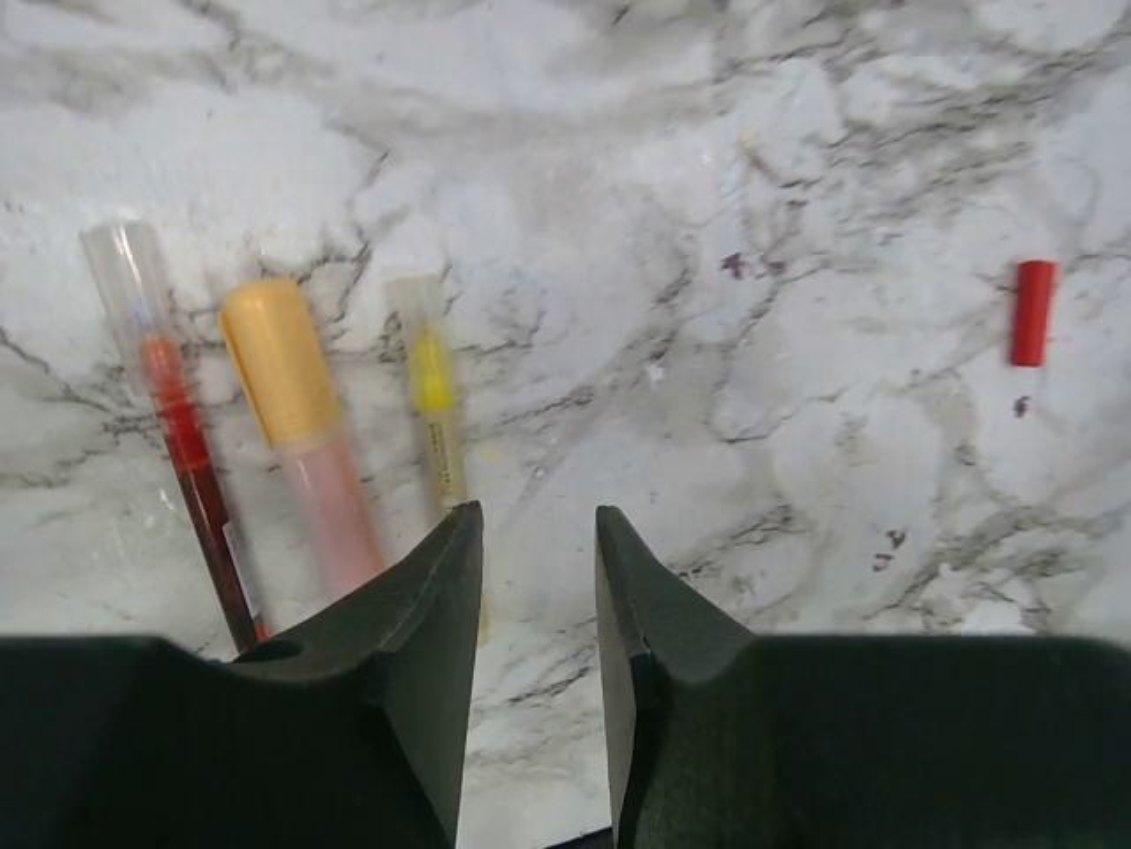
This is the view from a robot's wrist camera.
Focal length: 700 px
Suppose a bug flipped the camera feed horizontally. Would the red pen at [124, 252] then show up to the left or right of the red cap at [1038, 273]? -> right
If the red cap at [1038, 273] tows the yellow pen at [417, 301] behind it, which way is the pair heading in the image, left or right? -> right
If the arms must not cross, with one working from the image's left and the other from its right, which object goes to the right arm, the red pen at [124, 252] or the yellow pen at [417, 301]? -> the yellow pen
If this were one lens of a stereo pair, which would show the smaller disparity between left and right images: the red cap at [1038, 273] or the red pen at [124, 252]? -> the red cap
